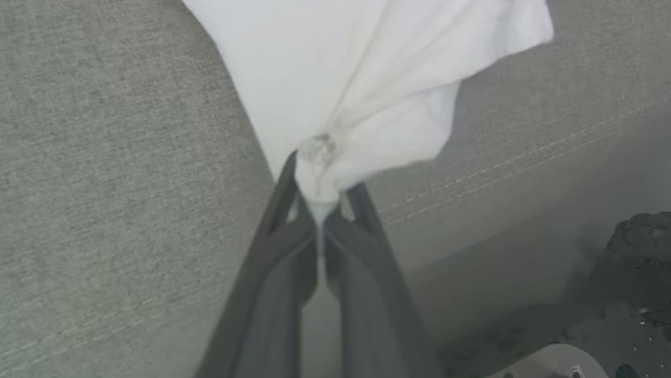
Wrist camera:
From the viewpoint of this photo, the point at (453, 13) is 15.0 cm away.
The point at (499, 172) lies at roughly 20.9 cm from the camera.
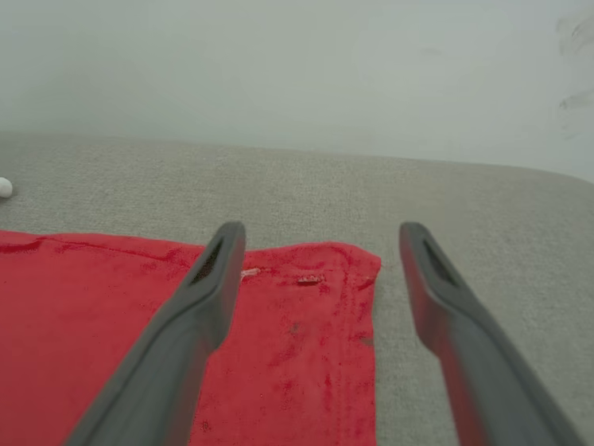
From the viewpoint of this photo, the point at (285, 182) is 34.3 cm away.
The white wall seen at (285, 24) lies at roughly 48.9 cm from the camera.
